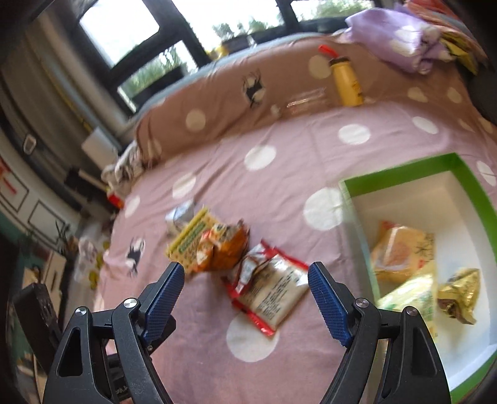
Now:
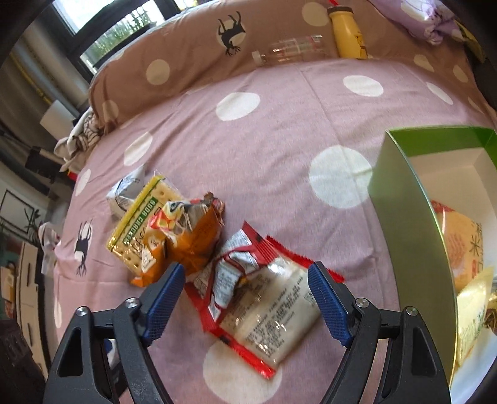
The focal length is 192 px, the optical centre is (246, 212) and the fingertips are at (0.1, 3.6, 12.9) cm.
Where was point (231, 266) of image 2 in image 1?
[251, 260]
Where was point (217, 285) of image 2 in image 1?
[242, 272]
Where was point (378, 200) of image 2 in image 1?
[347, 224]
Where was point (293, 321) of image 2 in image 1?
[286, 295]
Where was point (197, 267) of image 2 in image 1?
[231, 264]
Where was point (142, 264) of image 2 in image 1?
[197, 260]
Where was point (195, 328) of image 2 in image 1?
[225, 304]
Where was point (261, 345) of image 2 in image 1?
[266, 312]
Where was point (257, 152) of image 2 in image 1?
[272, 194]
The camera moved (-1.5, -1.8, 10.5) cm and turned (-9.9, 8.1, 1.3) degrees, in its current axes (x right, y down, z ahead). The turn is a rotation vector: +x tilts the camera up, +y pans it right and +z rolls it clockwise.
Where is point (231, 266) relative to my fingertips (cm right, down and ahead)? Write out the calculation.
In image 1: (251, 260)
Lens distortion: small
Without the rotation = (251, 260) rotated by (9.9, -8.1, -1.3) degrees = (225, 226)
Parallax in y = 226 - 266 = -40 px
Pixels from centre = 226 - 212 = 14 px
Depth = (focal length · move down - pixels from centre · move ahead) / parallax = (192 · (-1.8) - 14 · 10.5) / (-40) = (-345.6 - 147) / (-40) = -492.6 / (-40) = 12.3 cm
Right of the camera = (x - centre x) · depth / focal length = (231 - 246) · 12.3 / 192 = -1.0 cm
Down from the camera = (y - centre y) · depth / focal length = (266 - 212) · 12.3 / 192 = 3.5 cm
From the fingertips = (right, down, depth) - fingertips = (-1.0, 3.5, 12.3) - (0.1, 3.6, 12.9) = (-1.1, -0.1, -0.6) cm
Would the fingertips close on that exact spot? yes
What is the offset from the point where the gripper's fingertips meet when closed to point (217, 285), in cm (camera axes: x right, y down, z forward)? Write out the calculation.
In image 1: (242, 272)
Lens distortion: small
Without the rotation = (242, 272) rotated by (9.9, -8.1, -1.3) degrees = (216, 238)
Parallax in y = 238 - 285 = -47 px
Pixels from centre = 238 - 212 = 26 px
Depth = (focal length · move down - pixels from centre · move ahead) / parallax = (192 · (-1.8) - 26 · 10.5) / (-47) = (-345.6 - 273) / (-47) = -618.6 / (-47) = 13.2 cm
Right of the camera ≈ -2.1 cm
Down from the camera ≈ 5.3 cm
From the fingertips = (right, down, depth) - fingertips = (-2.1, 5.3, 13.2) - (0.1, 3.6, 12.9) = (-2.2, 1.7, 0.3) cm
Would the fingertips close on that exact spot? maybe
